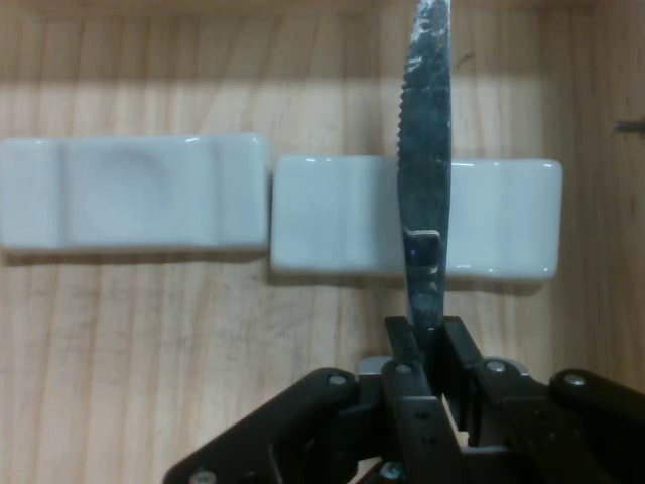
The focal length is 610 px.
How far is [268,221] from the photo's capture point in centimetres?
23.8

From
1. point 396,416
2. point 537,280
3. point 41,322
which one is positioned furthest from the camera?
point 41,322

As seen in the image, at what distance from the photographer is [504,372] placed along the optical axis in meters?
0.137

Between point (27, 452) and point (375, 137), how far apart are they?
187 millimetres

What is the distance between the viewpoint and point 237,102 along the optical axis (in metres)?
0.260

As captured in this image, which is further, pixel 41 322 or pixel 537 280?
pixel 41 322

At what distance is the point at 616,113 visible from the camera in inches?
9.17

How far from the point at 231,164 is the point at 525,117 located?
121mm

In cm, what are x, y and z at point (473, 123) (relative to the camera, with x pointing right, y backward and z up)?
(6.2, -25.2, 4.9)

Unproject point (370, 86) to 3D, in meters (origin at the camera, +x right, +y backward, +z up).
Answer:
(0.020, -0.257, 0.065)

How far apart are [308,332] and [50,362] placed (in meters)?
0.104

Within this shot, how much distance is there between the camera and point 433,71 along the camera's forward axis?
0.174 metres

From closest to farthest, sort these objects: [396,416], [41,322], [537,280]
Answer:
[396,416] → [537,280] → [41,322]

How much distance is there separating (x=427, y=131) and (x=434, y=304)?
5.0cm

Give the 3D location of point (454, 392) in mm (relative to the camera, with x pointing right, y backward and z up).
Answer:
(33, -155, -38)

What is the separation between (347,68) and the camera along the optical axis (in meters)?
0.259

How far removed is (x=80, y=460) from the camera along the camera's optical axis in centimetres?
23.9

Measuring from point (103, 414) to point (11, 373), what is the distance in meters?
0.042

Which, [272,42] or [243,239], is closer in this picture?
[243,239]

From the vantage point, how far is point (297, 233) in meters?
0.232

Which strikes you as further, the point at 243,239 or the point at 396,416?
the point at 243,239

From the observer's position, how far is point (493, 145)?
25.0cm

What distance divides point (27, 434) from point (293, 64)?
0.185 m
